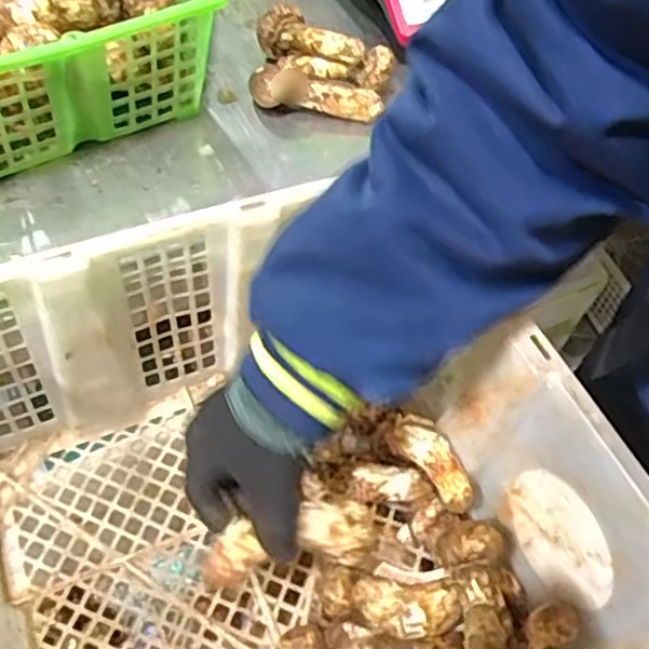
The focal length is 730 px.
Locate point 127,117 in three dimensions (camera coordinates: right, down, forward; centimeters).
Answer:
(-13.7, -14.4, 48.9)

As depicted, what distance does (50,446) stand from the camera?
0.517 metres

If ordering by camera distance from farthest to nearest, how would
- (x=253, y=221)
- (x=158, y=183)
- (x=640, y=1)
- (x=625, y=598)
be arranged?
(x=158, y=183)
(x=253, y=221)
(x=625, y=598)
(x=640, y=1)

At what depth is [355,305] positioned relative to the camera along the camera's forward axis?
35.1 cm

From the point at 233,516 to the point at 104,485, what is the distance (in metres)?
0.117

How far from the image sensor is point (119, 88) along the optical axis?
462 millimetres

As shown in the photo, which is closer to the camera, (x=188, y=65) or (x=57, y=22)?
(x=57, y=22)

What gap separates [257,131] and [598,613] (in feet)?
1.253

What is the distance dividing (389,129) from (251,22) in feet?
1.044

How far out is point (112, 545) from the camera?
0.485 meters

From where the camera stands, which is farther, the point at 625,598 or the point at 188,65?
the point at 188,65

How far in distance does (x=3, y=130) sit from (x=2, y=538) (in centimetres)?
26.2

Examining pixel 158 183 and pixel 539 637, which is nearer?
pixel 539 637

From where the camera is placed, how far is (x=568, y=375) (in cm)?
40.1

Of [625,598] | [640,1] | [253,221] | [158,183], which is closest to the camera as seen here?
[640,1]

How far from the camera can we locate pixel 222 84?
551mm

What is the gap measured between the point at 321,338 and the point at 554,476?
0.166 m

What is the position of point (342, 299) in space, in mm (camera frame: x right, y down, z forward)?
(9, -13, 351)

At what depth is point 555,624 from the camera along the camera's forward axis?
425 mm

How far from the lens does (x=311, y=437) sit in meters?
0.387

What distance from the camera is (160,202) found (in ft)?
1.586

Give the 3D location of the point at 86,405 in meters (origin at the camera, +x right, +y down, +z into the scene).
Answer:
(-0.163, 0.055, 0.500)

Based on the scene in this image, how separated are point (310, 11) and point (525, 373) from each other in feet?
1.318
